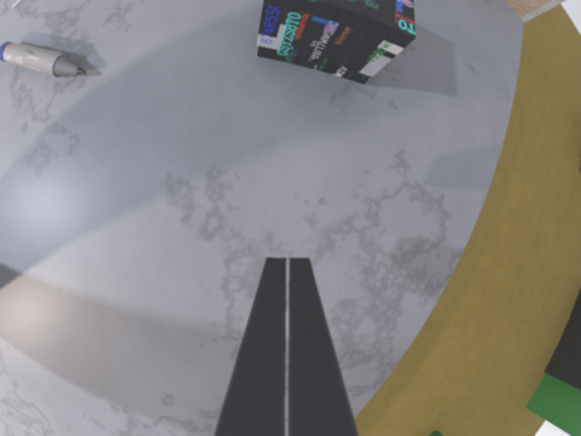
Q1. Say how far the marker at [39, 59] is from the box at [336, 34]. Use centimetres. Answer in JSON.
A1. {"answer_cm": 21.3}

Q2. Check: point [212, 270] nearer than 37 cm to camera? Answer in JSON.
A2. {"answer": true}

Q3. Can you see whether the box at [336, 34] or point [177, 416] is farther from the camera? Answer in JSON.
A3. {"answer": "point [177, 416]"}

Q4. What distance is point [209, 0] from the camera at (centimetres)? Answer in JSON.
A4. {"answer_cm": 15.5}

